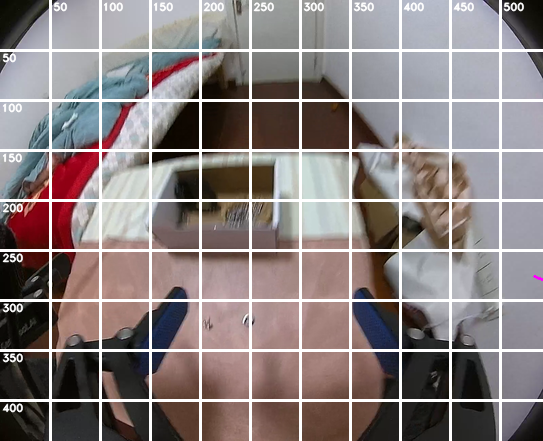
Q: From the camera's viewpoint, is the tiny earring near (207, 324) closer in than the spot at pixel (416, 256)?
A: Yep
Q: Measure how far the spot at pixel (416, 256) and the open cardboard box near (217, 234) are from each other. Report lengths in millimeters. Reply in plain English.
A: 643 mm or so.
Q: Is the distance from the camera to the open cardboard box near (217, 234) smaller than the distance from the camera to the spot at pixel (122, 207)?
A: Yep
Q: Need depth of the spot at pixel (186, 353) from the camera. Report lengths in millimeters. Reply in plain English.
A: Its depth is about 227 mm.
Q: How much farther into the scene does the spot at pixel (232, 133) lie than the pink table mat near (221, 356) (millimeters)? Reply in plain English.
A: About 1040 mm further away.
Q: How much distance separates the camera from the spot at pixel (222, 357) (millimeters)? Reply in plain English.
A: It's 226 mm away.
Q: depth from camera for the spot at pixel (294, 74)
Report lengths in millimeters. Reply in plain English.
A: Close to 1810 mm.
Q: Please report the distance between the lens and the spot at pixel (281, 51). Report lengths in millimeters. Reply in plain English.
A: I'd say 1560 mm.
